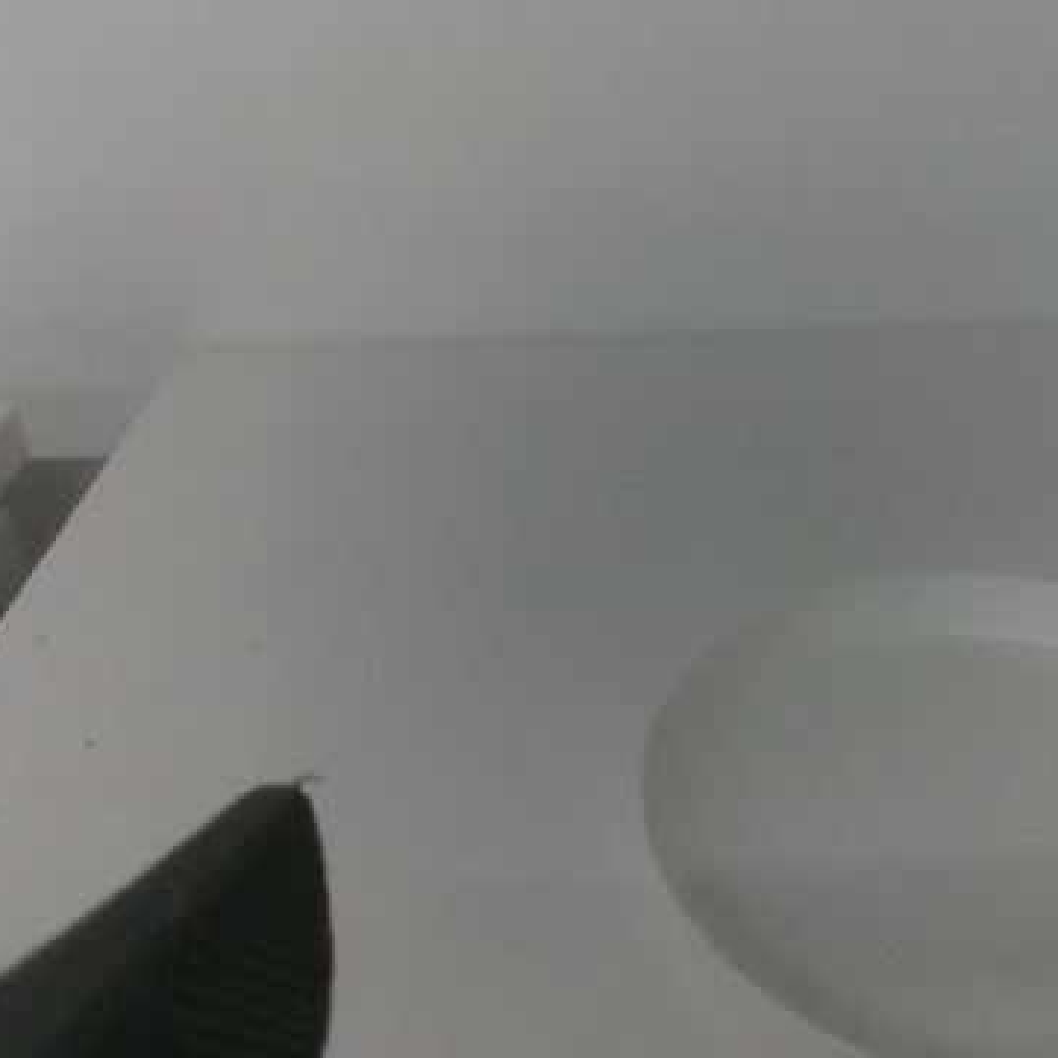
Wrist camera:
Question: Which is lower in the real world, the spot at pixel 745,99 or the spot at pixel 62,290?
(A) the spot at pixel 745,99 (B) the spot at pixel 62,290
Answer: (B) the spot at pixel 62,290

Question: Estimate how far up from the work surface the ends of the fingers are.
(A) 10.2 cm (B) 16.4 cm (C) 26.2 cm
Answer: (B) 16.4 cm

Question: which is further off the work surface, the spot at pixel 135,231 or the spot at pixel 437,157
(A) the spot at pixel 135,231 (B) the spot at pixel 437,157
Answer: (B) the spot at pixel 437,157

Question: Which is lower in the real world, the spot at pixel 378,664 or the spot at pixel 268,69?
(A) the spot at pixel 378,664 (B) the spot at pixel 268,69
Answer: (A) the spot at pixel 378,664

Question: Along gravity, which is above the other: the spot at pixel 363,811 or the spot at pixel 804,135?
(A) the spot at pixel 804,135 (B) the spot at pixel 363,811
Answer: (A) the spot at pixel 804,135

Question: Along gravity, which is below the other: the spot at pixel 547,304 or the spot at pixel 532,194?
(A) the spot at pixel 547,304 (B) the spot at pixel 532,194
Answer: (A) the spot at pixel 547,304

